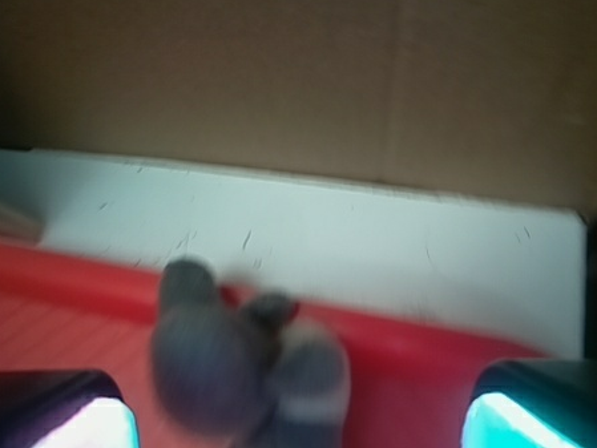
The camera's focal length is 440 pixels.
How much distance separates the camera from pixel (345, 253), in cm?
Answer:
15.9 centimetres or so.
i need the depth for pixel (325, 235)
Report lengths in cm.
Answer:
Pixel (325, 235) sits about 16.2 centimetres away.
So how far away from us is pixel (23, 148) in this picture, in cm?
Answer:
18.6 centimetres.
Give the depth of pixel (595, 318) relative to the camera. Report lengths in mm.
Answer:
I'd say 141 millimetres.
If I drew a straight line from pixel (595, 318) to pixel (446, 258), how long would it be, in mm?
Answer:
Just about 52 millimetres.
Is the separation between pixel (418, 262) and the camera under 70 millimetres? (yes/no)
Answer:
no
